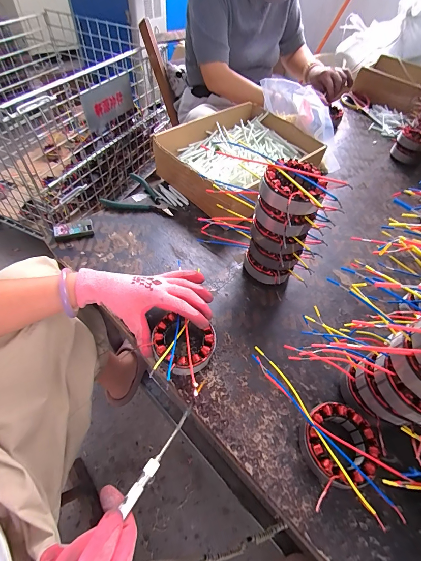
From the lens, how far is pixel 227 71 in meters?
0.81

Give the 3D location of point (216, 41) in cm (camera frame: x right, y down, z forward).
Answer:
(1.6, -66.3, 79.0)

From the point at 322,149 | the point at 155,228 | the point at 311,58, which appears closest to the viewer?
the point at 155,228

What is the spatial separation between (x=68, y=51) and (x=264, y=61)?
109.6cm

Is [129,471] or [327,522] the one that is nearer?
[327,522]

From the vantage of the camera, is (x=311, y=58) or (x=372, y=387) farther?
(x=311, y=58)

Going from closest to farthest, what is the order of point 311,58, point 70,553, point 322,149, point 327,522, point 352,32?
point 70,553 → point 327,522 → point 322,149 → point 311,58 → point 352,32

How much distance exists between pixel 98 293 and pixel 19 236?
118.1 cm

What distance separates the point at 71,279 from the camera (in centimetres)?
38.5

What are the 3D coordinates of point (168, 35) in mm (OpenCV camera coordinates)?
(-151, -883, 1025)

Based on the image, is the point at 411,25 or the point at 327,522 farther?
the point at 411,25

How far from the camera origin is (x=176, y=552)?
683mm

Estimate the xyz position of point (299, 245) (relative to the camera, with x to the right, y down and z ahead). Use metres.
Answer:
(0.134, -0.053, 0.431)

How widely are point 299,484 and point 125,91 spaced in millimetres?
1225

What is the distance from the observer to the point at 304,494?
0.33 m

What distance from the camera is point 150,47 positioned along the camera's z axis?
40.61 inches

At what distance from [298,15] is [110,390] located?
125.0 centimetres

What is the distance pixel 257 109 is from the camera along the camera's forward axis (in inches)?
27.95

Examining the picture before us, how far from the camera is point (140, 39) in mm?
1140

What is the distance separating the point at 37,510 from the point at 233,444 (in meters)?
0.25

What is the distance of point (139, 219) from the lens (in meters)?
0.57

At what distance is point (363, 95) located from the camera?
1.00 metres

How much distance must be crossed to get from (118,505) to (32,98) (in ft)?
5.38
